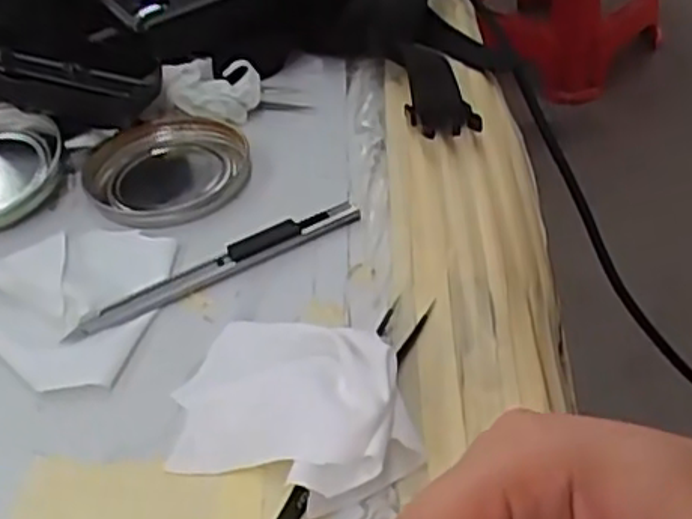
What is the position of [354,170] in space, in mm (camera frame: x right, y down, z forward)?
(5, -43, 422)

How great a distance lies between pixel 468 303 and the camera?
332 mm

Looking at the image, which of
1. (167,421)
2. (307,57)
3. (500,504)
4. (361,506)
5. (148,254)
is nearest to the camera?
(500,504)

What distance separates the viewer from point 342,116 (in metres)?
0.45

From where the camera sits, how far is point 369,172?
416 millimetres

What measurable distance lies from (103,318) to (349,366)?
0.380 feet

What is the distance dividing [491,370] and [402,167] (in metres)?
0.13

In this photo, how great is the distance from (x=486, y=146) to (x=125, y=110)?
0.584 ft

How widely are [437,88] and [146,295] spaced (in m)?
0.17

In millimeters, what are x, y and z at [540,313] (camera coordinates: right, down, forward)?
(79, 22, 336)

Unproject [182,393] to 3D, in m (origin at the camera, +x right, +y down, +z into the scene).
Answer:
(-0.061, 0.051, 0.322)

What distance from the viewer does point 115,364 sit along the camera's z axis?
33.5 cm

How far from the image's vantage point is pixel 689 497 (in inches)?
7.04

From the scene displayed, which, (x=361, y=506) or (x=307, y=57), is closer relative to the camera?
(x=361, y=506)

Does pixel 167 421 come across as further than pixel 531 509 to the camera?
Yes

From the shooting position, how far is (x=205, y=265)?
37.0cm

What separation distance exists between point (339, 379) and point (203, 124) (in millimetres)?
206

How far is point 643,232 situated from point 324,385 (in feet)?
4.34

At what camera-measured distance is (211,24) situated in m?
0.48

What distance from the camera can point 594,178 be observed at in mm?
1627

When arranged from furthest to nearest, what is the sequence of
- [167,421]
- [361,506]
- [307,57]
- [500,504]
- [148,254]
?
[307,57], [148,254], [167,421], [361,506], [500,504]

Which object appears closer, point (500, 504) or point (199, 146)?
point (500, 504)

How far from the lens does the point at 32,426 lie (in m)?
0.32
